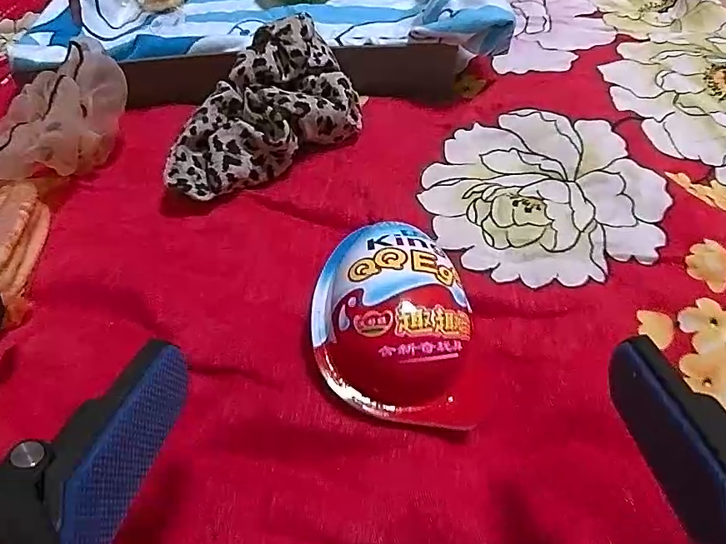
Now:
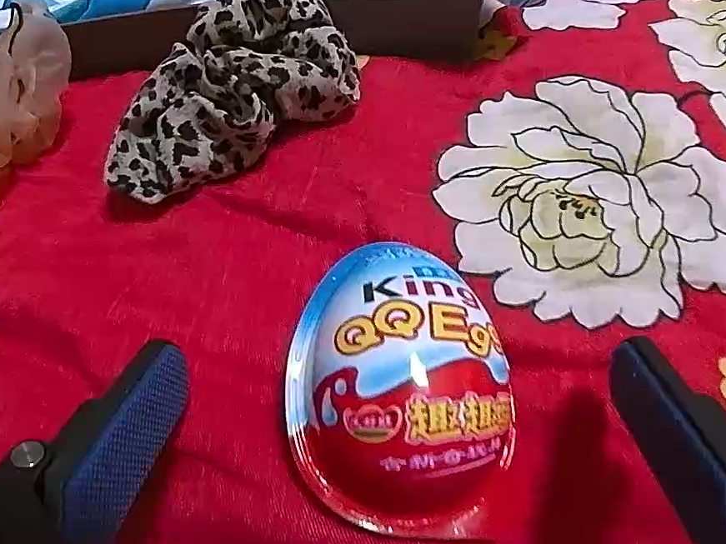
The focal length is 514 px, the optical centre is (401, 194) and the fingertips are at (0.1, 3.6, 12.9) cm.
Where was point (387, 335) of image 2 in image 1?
[383, 267]
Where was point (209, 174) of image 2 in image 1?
[248, 180]
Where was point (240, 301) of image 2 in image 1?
[273, 269]
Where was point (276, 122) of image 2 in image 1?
[299, 143]
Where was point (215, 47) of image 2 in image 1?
[252, 85]
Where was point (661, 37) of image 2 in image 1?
[606, 76]
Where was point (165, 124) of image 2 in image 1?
[216, 141]
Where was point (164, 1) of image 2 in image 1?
[203, 47]
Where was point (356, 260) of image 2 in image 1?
[360, 232]
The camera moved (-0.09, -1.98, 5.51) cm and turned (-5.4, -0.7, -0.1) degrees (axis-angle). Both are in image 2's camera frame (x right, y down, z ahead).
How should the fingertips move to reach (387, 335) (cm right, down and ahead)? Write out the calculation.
In image 1: (383, 267)
Lens distortion: small
With the camera's turn undone = (383, 267) rotated by (5.4, 0.7, 0.1) degrees = (389, 218)
Shift in y = 218 - 335 = -117 px
Pixels from centre = 218 - 194 = 24 px
Depth = (focal length * move down - pixels from centre * move ahead) / shift = (514 * (-1.98) - 24 * 5.51) / (-117) = (-1017.72 - 132.24) / (-117) = -1149.96 / (-117) = 9.8 cm
Right of the camera = (x - centre x) * depth / focal length = (387 - 401) * 9.8 / 514 = -0.3 cm
Down from the camera = (y - centre y) * depth / focal length = (335 - 194) * 9.8 / 514 = 2.7 cm
From the fingertips = (right, down, depth) - fingertips = (-0.3, 2.7, 9.8) - (0.1, 3.6, 12.9) = (-0.4, -0.9, -3.1) cm
Between the fingers? maybe
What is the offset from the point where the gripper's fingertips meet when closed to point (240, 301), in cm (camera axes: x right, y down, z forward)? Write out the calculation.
In image 1: (273, 269)
Lens distortion: small
With the camera's turn undone = (273, 269) rotated by (5.4, 0.7, 0.1) degrees = (281, 220)
Shift in y = 220 - 301 = -81 px
Pixels from centre = 220 - 194 = 26 px
Depth = (focal length * move down - pixels from centre * move ahead) / shift = (514 * (-1.98) - 26 * 5.51) / (-81) = (-1017.72 - 143.26) / (-81) = -1160.98 / (-81) = 14.3 cm
Right of the camera ~ -4.7 cm
Down from the camera ~ 3.1 cm
From the fingertips = (right, down, depth) - fingertips = (-4.7, 3.1, 14.3) - (0.1, 3.6, 12.9) = (-4.8, -0.5, 1.4) cm
Between the fingers? maybe
